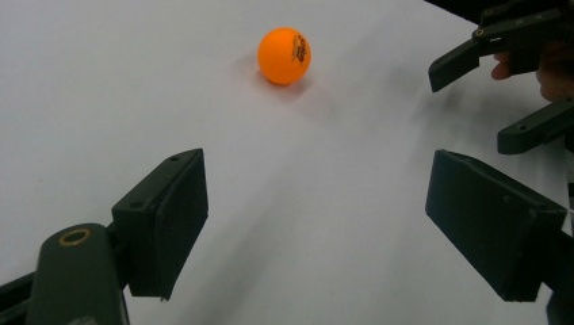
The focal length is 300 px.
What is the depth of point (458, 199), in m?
0.088
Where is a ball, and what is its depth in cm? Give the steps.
Location: (284, 56)
Opposite edges: (284, 27), (284, 85)
Size in pixels = 85 − 27 = 58 px
Physical size ≈ 4.0 cm
Distance from the camera = focal length × physical size ÷ size in pixels = 300 × 4.0 ÷ 58 = 20.7 cm
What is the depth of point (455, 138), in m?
0.239
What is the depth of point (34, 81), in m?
0.186
